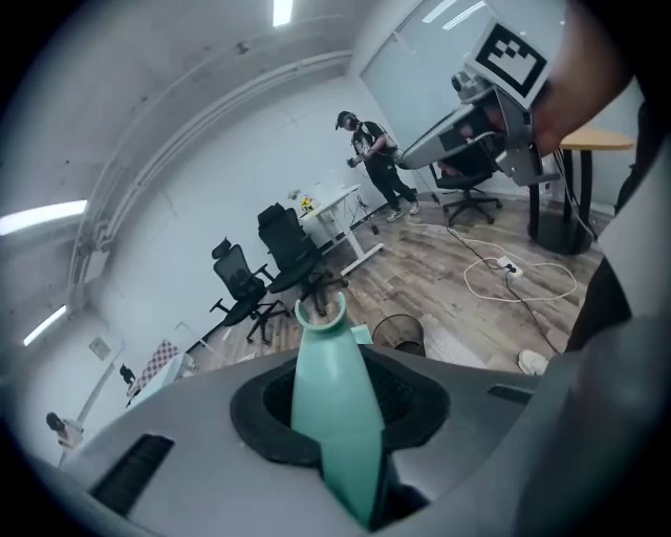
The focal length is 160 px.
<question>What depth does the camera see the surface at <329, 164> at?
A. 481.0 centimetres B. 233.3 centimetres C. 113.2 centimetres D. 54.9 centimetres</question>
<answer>B</answer>
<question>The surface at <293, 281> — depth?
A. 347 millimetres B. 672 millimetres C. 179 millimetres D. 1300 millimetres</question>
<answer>D</answer>
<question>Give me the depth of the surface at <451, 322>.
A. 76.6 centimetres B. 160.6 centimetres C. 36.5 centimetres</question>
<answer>A</answer>
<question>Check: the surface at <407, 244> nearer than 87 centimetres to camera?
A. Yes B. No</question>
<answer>B</answer>
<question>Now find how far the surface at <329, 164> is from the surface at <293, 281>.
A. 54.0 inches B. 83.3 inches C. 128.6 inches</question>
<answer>B</answer>
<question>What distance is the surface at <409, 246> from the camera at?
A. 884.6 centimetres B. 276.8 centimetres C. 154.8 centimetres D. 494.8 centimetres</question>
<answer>C</answer>
